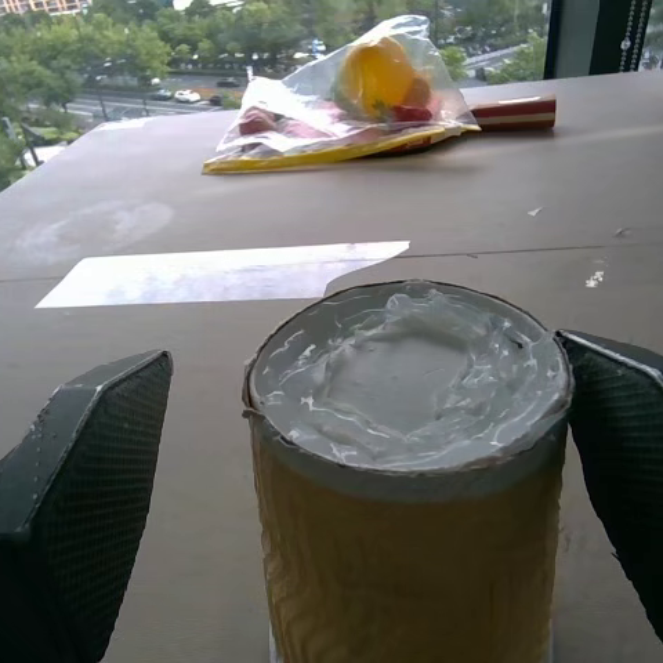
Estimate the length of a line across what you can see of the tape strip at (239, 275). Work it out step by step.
True span ≈ 19.8 cm
Endpoints: (57, 285), (362, 269)
Span in the image = √((362 - 57)² + (285 - 269)²) = 305 px
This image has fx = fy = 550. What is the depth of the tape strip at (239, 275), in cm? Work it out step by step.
Distance = focal length × true span / span in the image = 550 × 19.8 / 305 = 35.7 cm
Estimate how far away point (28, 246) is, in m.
0.413
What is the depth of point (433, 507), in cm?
7.2
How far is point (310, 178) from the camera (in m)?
0.478
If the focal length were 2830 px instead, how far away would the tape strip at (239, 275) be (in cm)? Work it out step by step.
Distance = focal length × true span / span in the image = 2830 × 19.8 / 305 = 183.7 cm
